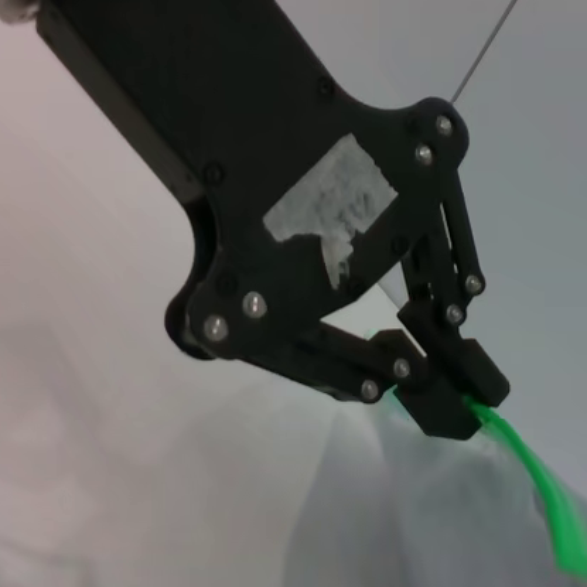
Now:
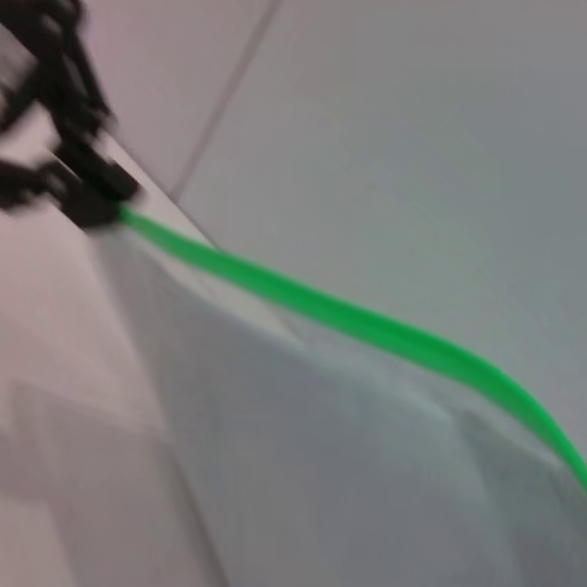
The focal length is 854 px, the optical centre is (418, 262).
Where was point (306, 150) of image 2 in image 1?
[498, 217]
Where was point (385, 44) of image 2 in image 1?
out of view
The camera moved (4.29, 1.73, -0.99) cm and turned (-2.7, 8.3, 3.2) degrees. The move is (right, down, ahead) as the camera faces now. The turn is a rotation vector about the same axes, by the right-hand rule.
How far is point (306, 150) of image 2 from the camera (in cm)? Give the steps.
Match in image 1: (498, 217)
Lens distortion: small
Corrected for the turn = (498, 217) rotated by (2.7, -8.3, -3.2) degrees = (370, 176)
Parallax in x = 370 - 306 = 64 px
Pixels from centre = 370 - 418 = -48 px
Depth = (focal length * move right - pixels from centre * move ahead) / parallax = (854 * 4.29 - (-48) * (-0.99)) / 64 = (3663.66 - 47.52) / 64 = 3616.14 / 64 = 56.5 cm
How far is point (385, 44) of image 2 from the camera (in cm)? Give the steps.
Match in image 1: out of view, so can't triangulate
Estimated depth ~ 52.4 cm
